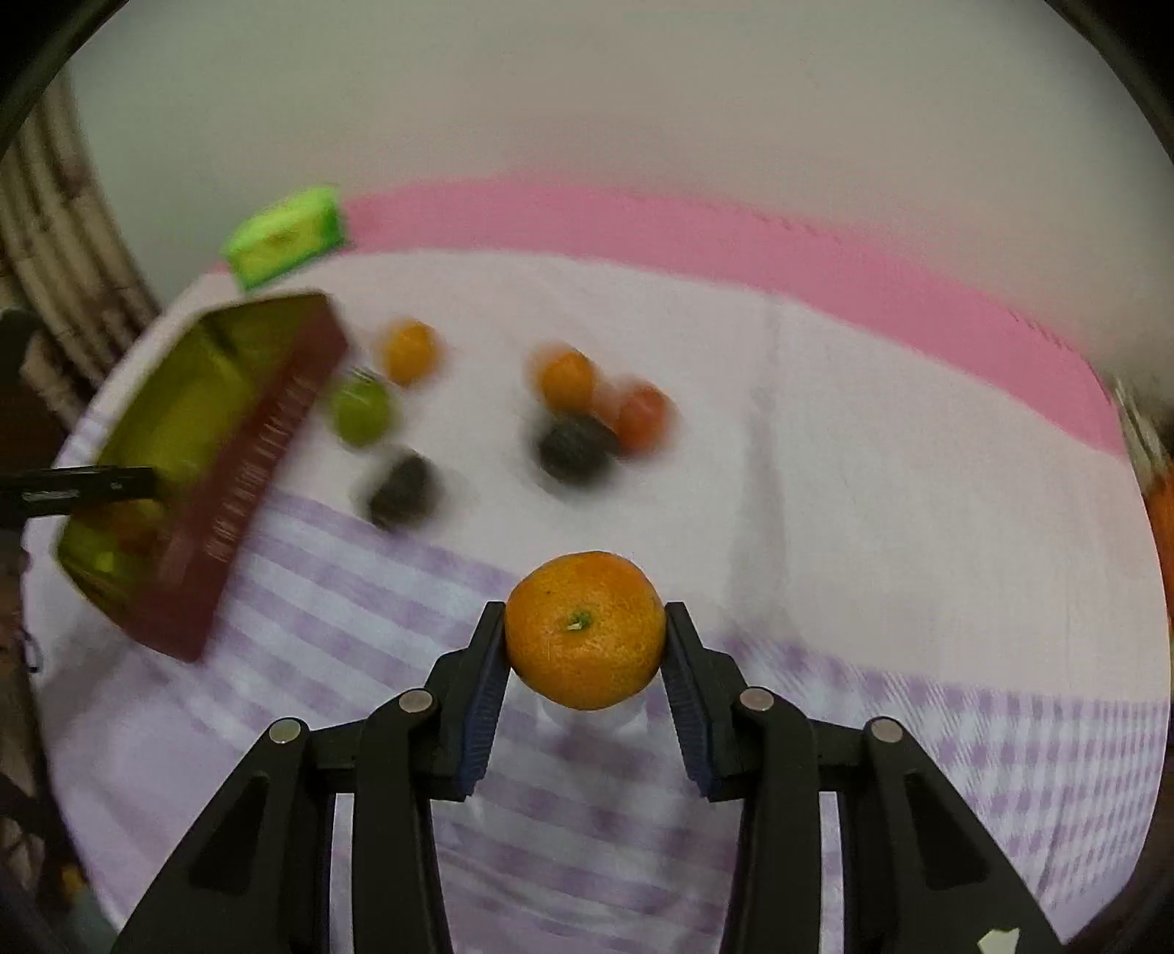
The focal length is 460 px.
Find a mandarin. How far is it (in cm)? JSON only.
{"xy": [585, 641], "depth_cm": 9.4}
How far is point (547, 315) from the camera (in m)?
0.278
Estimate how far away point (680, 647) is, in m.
0.094
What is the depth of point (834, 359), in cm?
25.0
